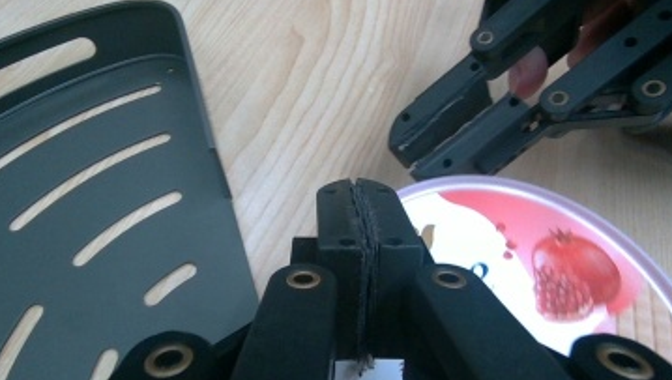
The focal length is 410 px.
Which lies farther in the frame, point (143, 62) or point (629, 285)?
point (143, 62)

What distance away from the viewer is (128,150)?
0.211m

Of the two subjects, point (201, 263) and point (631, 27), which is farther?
point (201, 263)

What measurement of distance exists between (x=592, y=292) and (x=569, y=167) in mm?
132

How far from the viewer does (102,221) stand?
186mm

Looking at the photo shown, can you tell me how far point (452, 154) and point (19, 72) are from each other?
26.7 cm

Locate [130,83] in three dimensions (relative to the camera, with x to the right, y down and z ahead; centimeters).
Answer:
(-12.3, -6.4, 23.7)

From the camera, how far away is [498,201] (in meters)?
0.120

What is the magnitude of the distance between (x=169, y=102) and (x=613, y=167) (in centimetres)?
24.4

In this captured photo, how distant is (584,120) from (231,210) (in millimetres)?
145

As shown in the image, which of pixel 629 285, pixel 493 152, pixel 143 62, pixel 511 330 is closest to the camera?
pixel 511 330

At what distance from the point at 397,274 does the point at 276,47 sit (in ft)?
0.732

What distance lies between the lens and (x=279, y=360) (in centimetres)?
5.3

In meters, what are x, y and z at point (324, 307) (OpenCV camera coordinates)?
(-0.002, 0.019, 0.064)

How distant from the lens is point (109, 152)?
0.684 feet

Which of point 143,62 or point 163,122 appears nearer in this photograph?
point 163,122

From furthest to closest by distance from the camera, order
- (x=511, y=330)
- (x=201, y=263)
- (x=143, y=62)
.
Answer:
1. (x=143, y=62)
2. (x=201, y=263)
3. (x=511, y=330)

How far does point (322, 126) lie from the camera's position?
0.229 m

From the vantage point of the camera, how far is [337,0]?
0.296 m

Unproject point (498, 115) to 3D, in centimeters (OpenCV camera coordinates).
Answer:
(4.9, -2.3, 12.7)

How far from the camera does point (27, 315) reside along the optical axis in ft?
0.525

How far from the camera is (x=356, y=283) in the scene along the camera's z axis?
3.05 inches

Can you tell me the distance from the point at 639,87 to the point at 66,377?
0.700ft
